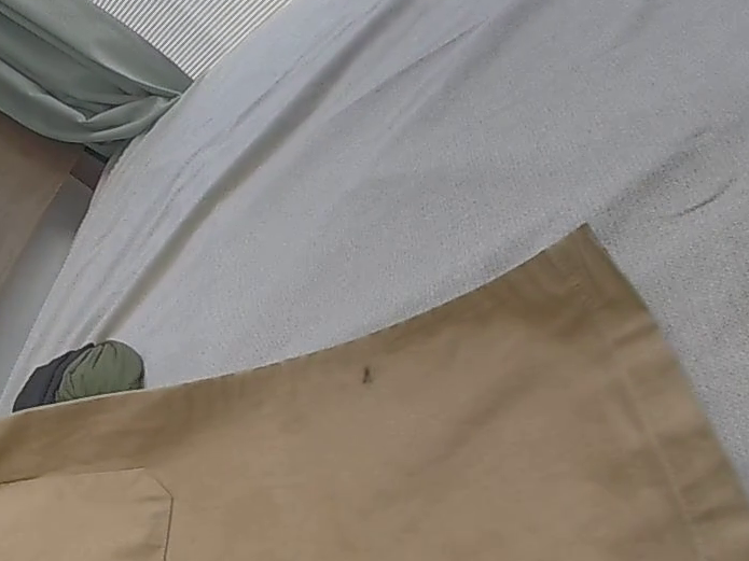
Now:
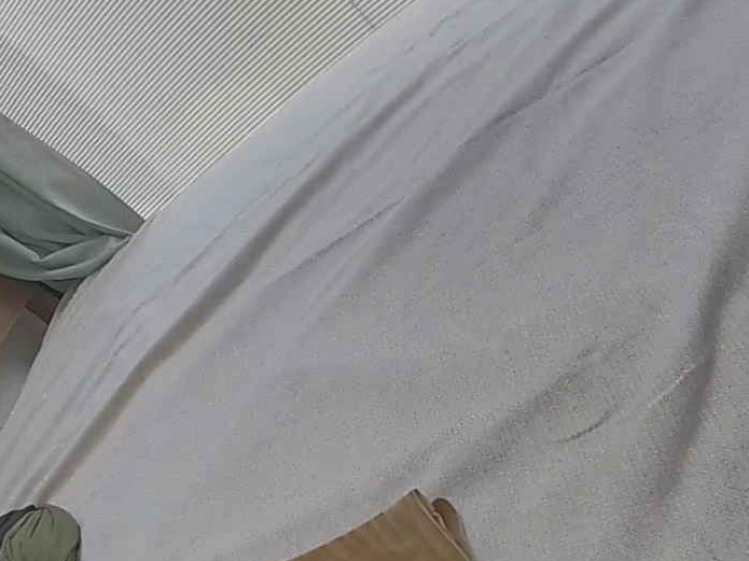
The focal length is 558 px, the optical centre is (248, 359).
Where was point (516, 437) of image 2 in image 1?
[628, 213]
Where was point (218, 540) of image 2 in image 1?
[300, 344]
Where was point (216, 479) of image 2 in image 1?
[294, 290]
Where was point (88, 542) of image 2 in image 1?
[153, 370]
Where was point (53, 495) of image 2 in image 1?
[113, 333]
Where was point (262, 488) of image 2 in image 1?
[347, 290]
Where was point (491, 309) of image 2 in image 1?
[592, 105]
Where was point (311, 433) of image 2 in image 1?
[400, 233]
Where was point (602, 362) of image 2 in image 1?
[714, 143]
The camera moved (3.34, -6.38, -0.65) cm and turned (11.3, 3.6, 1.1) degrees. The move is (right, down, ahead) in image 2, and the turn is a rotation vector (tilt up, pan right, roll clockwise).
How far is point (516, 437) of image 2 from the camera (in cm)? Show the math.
Match in image 1: (628, 213)
Lens distortion: too large to triangulate
Depth by eye ~ 25.7 cm
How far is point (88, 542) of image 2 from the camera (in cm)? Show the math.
Match in image 1: (153, 370)
Lens distortion: too large to triangulate
Depth by eye ~ 53.7 cm
